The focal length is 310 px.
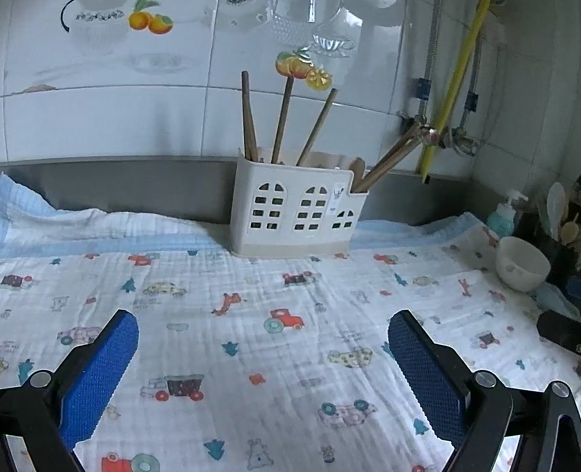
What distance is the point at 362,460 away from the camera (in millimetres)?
202

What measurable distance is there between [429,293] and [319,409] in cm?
26.8

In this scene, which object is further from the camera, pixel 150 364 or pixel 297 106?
pixel 297 106

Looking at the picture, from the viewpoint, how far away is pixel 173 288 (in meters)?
0.35

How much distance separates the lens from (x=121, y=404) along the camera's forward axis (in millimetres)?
203

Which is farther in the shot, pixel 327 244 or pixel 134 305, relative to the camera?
pixel 327 244

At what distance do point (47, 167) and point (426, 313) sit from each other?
0.58m

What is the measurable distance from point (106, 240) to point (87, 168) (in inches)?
4.37

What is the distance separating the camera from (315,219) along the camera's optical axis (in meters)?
0.43

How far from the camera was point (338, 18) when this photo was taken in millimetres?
410

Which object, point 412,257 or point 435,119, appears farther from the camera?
point 435,119

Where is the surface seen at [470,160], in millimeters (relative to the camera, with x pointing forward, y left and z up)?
(668, -451, 182)

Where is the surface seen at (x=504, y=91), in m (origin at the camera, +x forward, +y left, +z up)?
(0.552, -0.519, 0.333)

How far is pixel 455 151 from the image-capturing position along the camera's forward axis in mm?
585

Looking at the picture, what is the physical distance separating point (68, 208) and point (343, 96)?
0.48 metres

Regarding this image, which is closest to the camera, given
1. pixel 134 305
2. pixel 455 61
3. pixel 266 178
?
pixel 134 305

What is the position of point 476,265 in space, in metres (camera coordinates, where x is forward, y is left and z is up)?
(0.529, -0.364, -0.059)

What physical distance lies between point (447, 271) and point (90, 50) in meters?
0.66

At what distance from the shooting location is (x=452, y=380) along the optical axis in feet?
0.23

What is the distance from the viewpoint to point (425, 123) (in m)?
0.52

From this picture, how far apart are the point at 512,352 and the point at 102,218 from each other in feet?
2.00

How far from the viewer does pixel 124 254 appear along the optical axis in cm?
38.0

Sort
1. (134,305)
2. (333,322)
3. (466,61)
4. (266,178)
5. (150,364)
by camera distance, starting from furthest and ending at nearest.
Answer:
(466,61) → (266,178) → (333,322) → (134,305) → (150,364)
